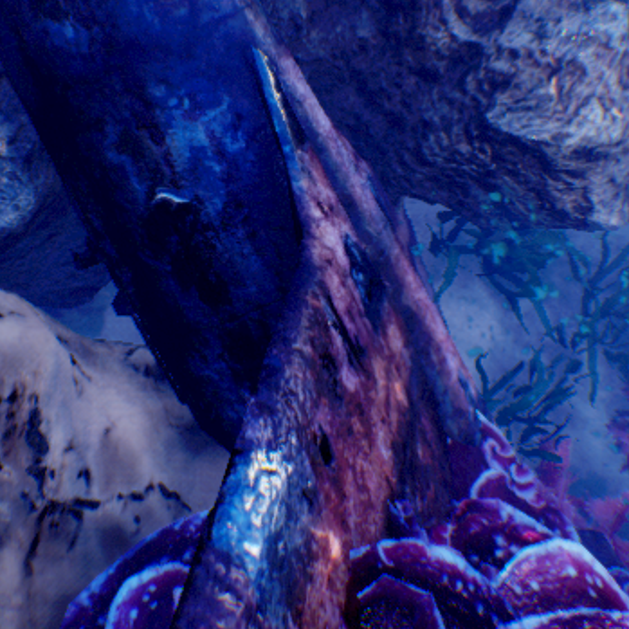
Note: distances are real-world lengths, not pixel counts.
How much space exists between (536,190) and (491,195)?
0.96ft

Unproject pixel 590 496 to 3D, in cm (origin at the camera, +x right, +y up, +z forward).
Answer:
(234, -149, 553)

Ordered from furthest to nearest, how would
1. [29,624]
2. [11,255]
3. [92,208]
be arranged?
[11,255]
[92,208]
[29,624]

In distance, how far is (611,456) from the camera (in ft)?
18.5

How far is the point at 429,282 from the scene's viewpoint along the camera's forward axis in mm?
5698

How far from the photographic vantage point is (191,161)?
2633mm

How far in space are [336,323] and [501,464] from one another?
1.55 meters

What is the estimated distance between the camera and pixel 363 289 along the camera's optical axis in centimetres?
271

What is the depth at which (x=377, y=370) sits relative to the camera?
8.65ft

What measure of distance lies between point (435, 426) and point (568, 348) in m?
3.29

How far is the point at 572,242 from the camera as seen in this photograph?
605 cm

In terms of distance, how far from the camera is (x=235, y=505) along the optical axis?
161cm

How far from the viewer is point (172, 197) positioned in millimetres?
2712

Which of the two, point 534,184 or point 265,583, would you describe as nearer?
point 265,583

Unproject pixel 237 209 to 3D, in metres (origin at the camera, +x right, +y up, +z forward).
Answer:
(-0.38, 0.51, 2.70)

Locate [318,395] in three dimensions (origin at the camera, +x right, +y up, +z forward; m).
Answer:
(0.00, -0.26, 2.06)

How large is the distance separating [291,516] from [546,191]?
2.72 meters

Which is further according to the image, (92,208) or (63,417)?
(92,208)

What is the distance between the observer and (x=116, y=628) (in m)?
2.31

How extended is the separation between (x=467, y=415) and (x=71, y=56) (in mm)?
2786

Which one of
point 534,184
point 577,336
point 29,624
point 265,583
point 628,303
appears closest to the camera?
point 265,583

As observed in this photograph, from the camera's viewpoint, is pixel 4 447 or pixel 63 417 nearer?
pixel 4 447

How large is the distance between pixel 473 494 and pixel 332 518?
1.49 metres
